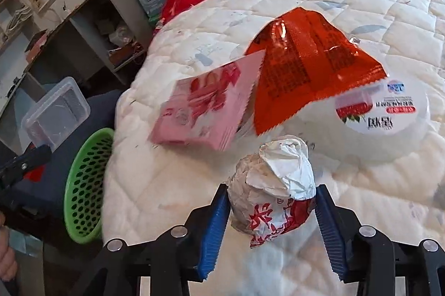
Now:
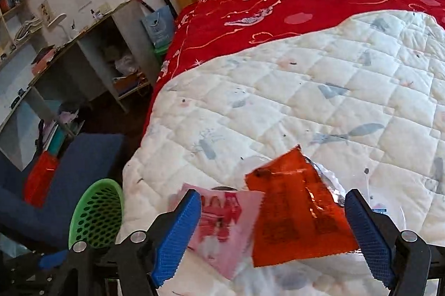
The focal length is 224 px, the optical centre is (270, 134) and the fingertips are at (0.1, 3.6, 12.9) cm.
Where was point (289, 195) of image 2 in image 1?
[295, 39]
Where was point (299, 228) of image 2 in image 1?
[308, 68]
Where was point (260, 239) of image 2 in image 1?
[262, 94]
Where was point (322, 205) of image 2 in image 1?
[334, 41]
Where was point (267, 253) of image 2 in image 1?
[271, 112]
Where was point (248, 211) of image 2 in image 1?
[248, 70]
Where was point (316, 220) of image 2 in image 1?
[328, 54]
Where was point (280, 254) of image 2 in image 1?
[287, 107]
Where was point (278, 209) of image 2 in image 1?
[283, 55]
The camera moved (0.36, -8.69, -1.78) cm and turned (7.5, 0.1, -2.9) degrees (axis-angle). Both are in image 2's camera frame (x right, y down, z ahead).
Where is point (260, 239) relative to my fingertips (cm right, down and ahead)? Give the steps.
Same point in image 1: (262, 94)
Lens distortion: too large to triangulate
Depth ≈ 15.6 cm
Right of the camera ≈ -0.8 cm
Down from the camera ≈ 8.0 cm
From the fingertips = (right, down, depth) - fingertips = (-0.8, 8.0, 15.6) - (0.1, 3.6, 12.9) = (-0.9, 4.4, 2.7) cm
Is that point where the fingertips would close? no
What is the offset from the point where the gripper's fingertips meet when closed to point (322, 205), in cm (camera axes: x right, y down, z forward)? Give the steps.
Same point in image 1: (334, 41)
Lens distortion: too large to triangulate
Depth ≈ 14.7 cm
Right of the camera ≈ 3.6 cm
Down from the camera ≈ 4.9 cm
From the fingertips = (right, down, depth) - fingertips = (3.6, 4.9, 14.7) - (0.1, 3.6, 12.9) = (3.5, 1.3, 1.8) cm
Is that point where the fingertips would close? maybe
